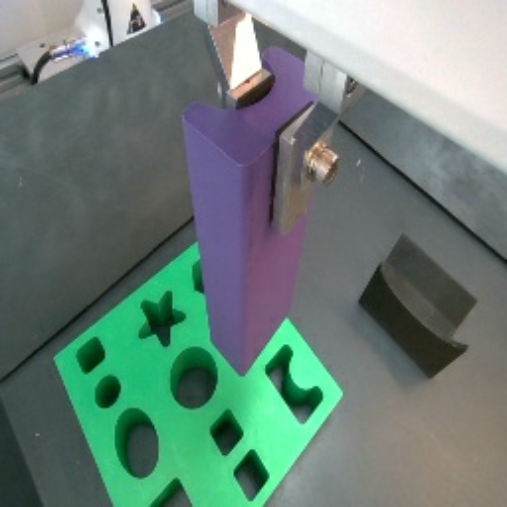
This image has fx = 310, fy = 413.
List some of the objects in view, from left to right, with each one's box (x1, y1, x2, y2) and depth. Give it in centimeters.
- green shape sorting board: [55, 246, 343, 507]; 32.0 cm
- black plastic bracket: [358, 236, 477, 376]; 44.9 cm

